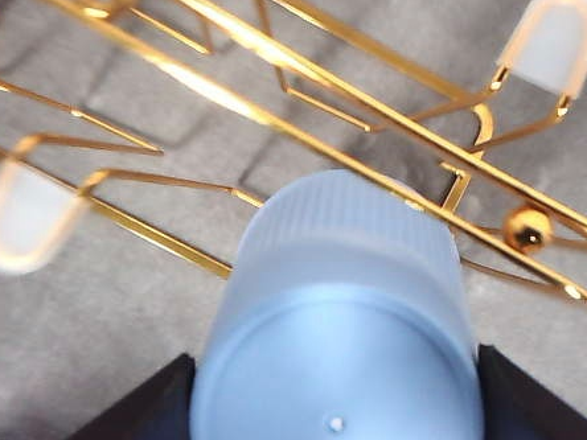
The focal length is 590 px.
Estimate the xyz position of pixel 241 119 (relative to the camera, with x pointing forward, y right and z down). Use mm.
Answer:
(281, -24, -47)

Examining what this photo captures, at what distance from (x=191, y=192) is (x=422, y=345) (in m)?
0.192

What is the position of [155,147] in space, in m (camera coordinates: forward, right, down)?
(0.282, -0.064, -0.034)

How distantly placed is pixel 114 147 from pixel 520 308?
0.206m

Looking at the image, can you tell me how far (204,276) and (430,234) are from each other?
162 mm

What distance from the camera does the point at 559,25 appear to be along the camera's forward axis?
0.135 meters

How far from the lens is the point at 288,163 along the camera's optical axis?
0.925 ft

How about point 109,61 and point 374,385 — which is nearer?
point 374,385

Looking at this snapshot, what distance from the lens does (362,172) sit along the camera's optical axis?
0.162 m

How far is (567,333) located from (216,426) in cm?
22.3

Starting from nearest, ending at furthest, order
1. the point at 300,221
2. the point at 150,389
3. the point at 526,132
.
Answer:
the point at 150,389
the point at 300,221
the point at 526,132

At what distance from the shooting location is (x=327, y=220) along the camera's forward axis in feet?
0.442

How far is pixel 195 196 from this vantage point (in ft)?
0.930

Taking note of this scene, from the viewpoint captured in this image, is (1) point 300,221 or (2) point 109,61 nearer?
(1) point 300,221

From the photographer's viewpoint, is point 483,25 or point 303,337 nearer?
point 303,337

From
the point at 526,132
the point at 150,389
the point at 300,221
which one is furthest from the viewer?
the point at 526,132

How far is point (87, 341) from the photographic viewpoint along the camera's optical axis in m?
0.287

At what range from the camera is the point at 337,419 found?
4.44 inches

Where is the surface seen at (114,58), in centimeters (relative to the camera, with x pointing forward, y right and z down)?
(28.2, -8.2, -7.4)

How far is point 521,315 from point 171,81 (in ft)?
0.654

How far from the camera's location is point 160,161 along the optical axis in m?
0.283

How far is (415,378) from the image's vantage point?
11.0cm
